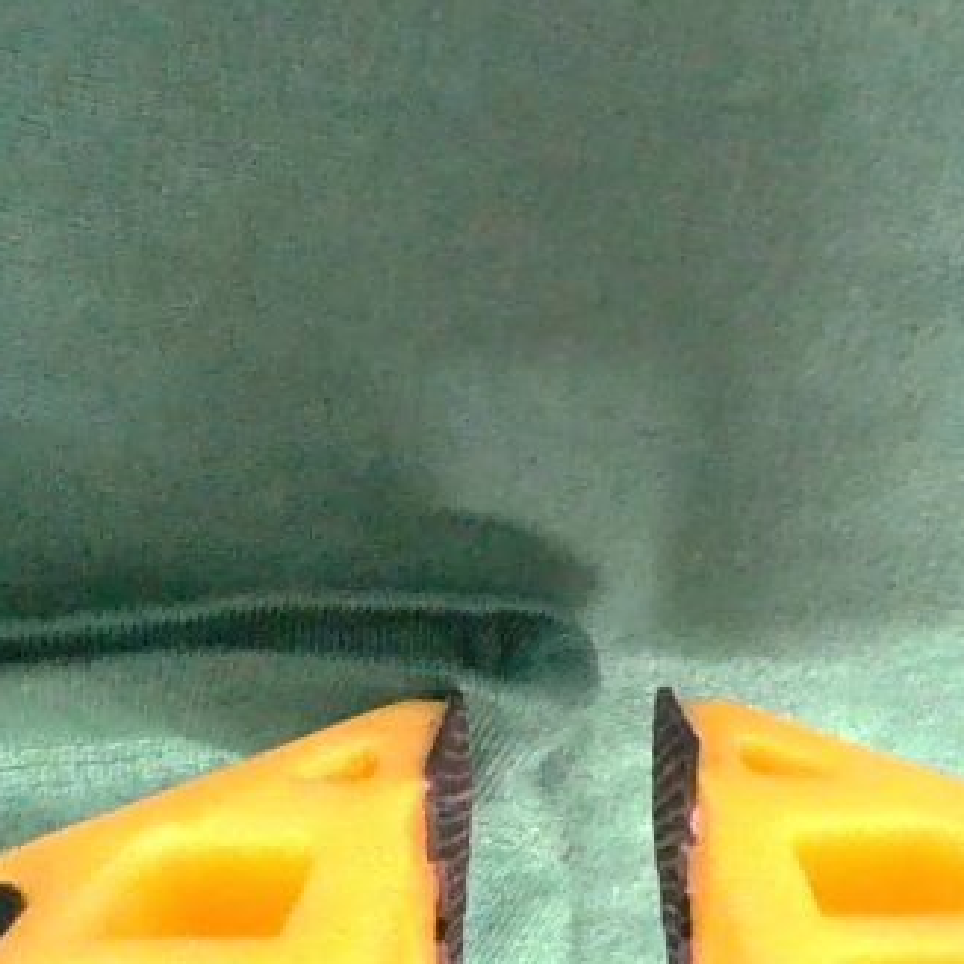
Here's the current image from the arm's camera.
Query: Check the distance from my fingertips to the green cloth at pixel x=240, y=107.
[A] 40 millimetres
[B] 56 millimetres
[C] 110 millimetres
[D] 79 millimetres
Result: B
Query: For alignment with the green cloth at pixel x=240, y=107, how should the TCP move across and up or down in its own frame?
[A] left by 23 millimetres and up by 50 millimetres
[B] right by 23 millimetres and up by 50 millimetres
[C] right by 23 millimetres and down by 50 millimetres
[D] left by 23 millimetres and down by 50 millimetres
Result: A
